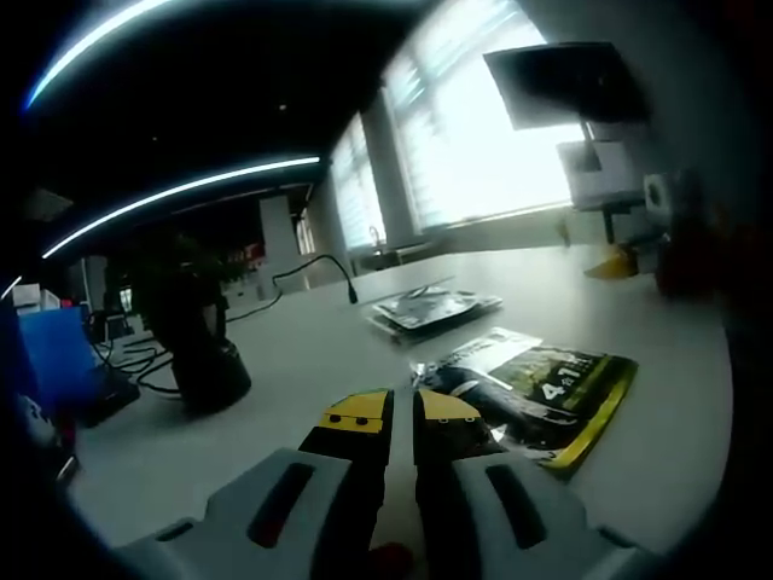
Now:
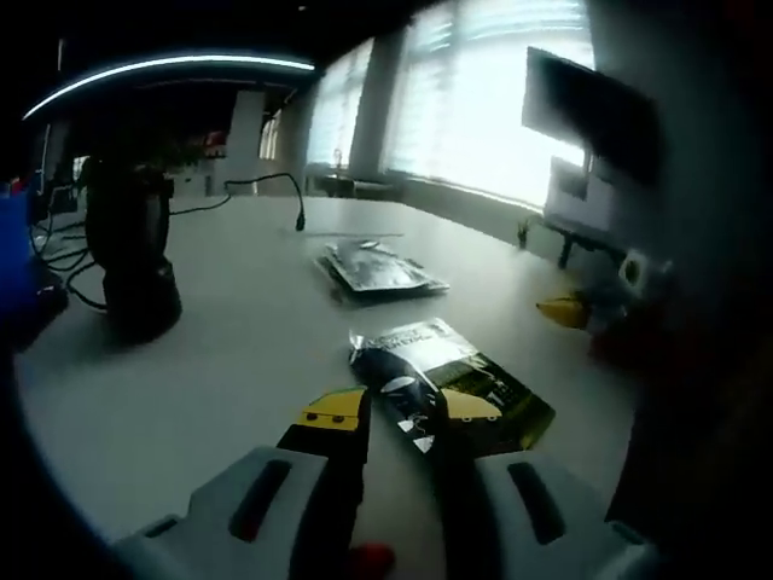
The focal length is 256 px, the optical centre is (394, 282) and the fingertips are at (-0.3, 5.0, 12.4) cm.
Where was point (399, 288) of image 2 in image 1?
[452, 315]
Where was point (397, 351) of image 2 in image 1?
[459, 363]
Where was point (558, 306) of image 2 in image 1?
[602, 264]
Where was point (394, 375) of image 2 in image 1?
[457, 383]
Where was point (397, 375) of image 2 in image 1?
[461, 382]
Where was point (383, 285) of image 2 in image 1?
[436, 318]
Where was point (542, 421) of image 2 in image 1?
[625, 376]
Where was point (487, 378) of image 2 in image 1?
[556, 359]
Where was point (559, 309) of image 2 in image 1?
[606, 267]
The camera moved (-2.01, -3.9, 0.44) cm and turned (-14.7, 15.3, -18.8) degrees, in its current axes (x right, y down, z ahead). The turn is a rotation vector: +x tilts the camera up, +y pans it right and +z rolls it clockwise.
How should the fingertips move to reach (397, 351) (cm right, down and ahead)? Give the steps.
Match in image 1: (459, 363)
Lens distortion: too large to triangulate
Depth by eye ~ 21.2 cm
Right of the camera = (x - centre x) * depth / focal length = (397 - 394) * 21.2 / 256 = 0.2 cm
Down from the camera = (y - centre y) * depth / focal length = (351 - 282) * 21.2 / 256 = 5.7 cm
From the fingertips = (right, down, depth) - fingertips = (0.2, 5.7, 21.2) - (-0.3, 5.0, 12.4) = (0.5, 0.7, 8.8) cm
Between the fingers? no
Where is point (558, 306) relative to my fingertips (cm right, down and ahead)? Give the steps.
Match in image 1: (602, 264)
Lens distortion: too large to triangulate
Depth by eye ~ 23.8 cm
Right of the camera ~ 18.0 cm
Down from the camera ~ 2.6 cm
From the fingertips = (right, down, depth) - fingertips = (18.0, 2.6, 23.8) - (-0.3, 5.0, 12.4) = (18.3, -2.4, 11.4) cm
Between the fingers? no
